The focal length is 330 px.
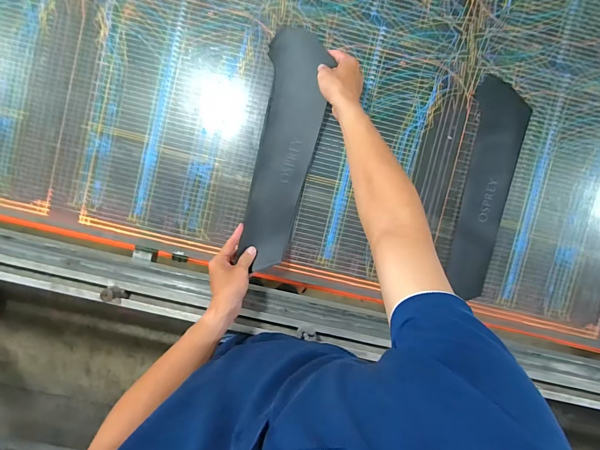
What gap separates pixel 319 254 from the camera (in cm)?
69.1

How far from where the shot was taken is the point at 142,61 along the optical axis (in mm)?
667

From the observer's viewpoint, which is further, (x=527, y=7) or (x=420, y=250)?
(x=527, y=7)

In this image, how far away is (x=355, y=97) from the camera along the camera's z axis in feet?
1.797

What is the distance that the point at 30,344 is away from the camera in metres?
1.532

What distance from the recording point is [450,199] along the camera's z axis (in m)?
0.701

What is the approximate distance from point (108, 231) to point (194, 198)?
19.6 centimetres

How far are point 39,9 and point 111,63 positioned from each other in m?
0.174

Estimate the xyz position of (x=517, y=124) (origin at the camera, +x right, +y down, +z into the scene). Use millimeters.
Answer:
(452, -208, 686)

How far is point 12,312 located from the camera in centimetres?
149.0

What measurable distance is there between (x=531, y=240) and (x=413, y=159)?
0.980 feet

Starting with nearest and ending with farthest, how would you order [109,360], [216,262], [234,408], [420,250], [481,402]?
[481,402]
[234,408]
[420,250]
[216,262]
[109,360]

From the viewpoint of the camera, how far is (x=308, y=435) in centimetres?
24.0

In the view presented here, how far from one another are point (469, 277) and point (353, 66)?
0.488 m

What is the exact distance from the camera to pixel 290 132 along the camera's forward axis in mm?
666

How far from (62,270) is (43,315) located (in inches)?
44.04

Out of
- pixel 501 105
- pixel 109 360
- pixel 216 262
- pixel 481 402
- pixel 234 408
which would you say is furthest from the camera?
pixel 109 360

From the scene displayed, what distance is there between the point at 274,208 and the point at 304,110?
20.2cm

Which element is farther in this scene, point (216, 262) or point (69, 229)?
point (69, 229)

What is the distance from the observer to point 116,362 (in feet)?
4.955

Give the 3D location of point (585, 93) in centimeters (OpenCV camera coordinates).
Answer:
(60.3, -27.8, 69.9)

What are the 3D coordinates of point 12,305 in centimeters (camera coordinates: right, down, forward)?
(-129.4, 36.4, 148.6)

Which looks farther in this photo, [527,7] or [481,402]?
[527,7]
